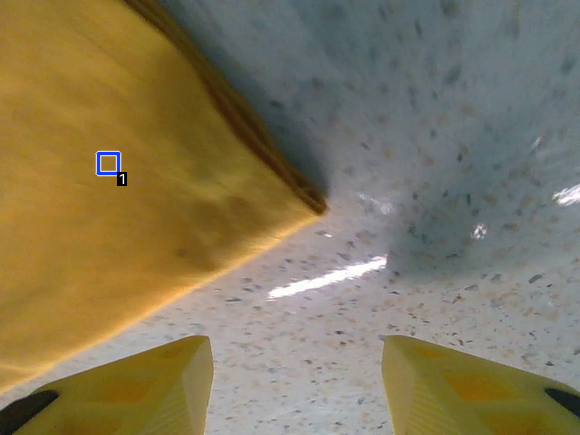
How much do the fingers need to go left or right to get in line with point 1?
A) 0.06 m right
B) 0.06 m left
B
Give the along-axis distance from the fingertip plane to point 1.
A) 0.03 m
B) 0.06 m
A
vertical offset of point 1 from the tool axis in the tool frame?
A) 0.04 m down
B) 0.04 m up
B
